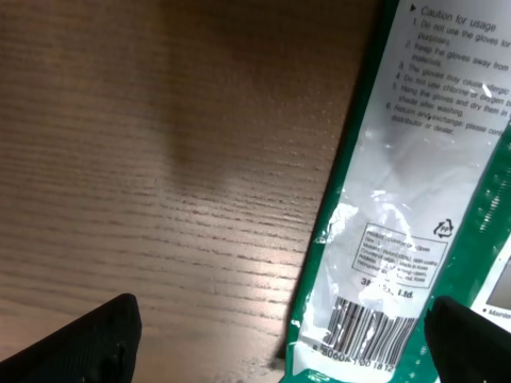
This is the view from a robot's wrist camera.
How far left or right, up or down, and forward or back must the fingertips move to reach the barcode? Right by 1.5 inches, down by 2.0 inches, forward by 1.5 inches.
